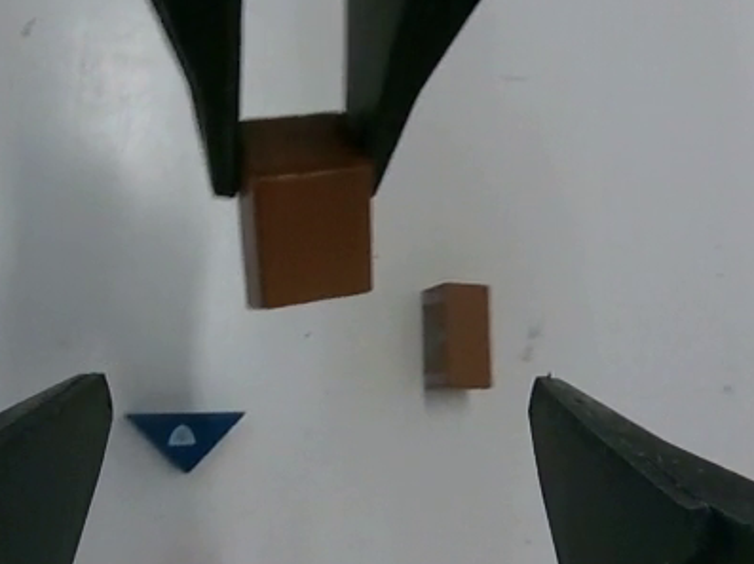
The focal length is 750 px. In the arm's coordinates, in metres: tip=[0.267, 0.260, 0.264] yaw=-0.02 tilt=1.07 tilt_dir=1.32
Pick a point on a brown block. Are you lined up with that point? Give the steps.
Brown block: pixel (304, 200)
Where the gripper would land if it went straight down: (149, 405)
Offset right in the picture ≈ 0.005 m
Offset up in the picture ≈ 0.047 m
Picture right, in the arm's axes = (cos(yaw), sin(yaw)) = (cos(-0.02), sin(-0.02)) = (1.000, -0.020)
Picture up, in the arm's axes = (-sin(yaw), cos(yaw)) = (0.020, 1.000)
Move = offset right × picture right + offset up × picture up = 0.005 × (1.000, -0.020) + 0.047 × (0.020, 1.000) = (0.006, 0.047) m
Goal = tip + move = (0.267, 0.260) + (0.006, 0.047) = (0.273, 0.307) m
Distance to move = √(0.006² + 0.047²) = 0.047 m
Lined up (within 0.02 m)? 0.047 ≥ 0.02, so no
